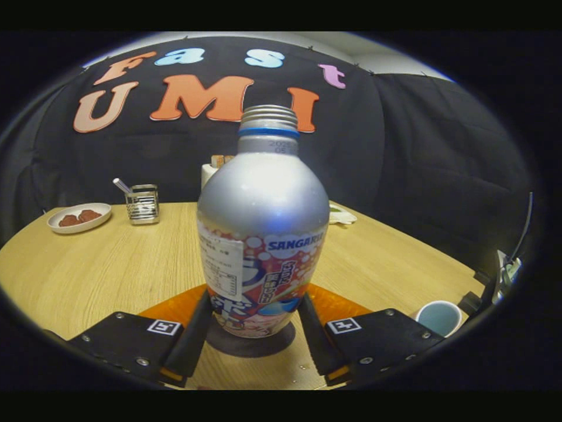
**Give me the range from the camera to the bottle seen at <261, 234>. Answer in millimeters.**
71 mm

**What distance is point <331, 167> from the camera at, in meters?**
0.777 m

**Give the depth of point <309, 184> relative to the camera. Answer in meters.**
0.085 m

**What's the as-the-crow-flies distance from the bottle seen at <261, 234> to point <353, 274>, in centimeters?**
27.6 cm

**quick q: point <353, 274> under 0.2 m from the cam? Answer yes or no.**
no

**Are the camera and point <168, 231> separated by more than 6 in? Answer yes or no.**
yes

